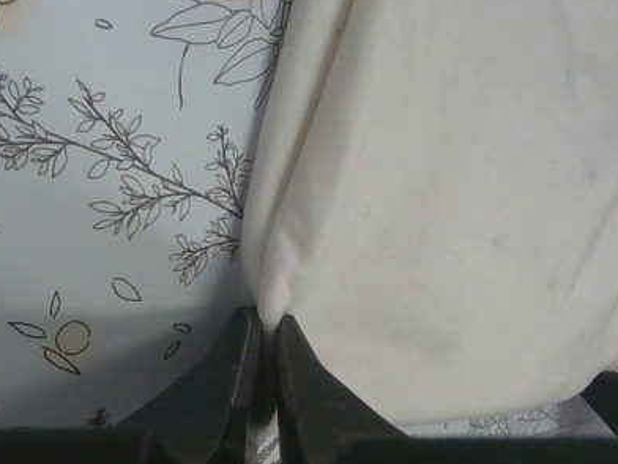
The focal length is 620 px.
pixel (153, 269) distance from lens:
0.13m
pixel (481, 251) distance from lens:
0.19m
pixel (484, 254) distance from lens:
0.20m
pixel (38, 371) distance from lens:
0.12m
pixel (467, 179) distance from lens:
0.18m
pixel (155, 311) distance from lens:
0.13m
